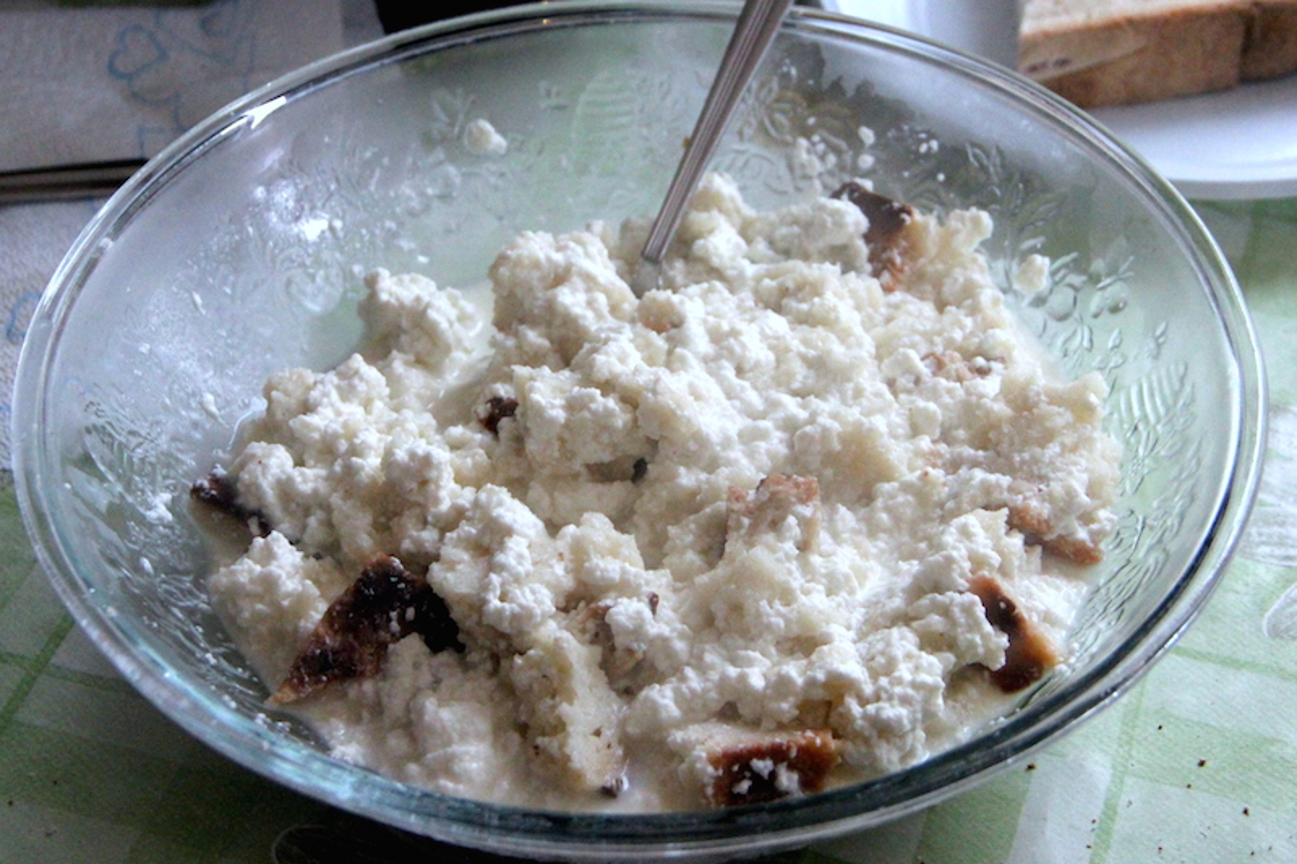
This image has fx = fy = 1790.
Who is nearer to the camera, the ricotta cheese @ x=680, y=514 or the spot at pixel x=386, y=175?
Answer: the ricotta cheese @ x=680, y=514
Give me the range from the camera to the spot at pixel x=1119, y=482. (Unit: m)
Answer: about 0.356 meters
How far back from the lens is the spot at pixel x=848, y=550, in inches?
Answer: about 13.1 inches
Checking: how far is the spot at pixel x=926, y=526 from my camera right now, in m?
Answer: about 0.334 meters
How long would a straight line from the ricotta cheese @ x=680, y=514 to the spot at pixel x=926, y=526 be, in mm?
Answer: about 46 millimeters
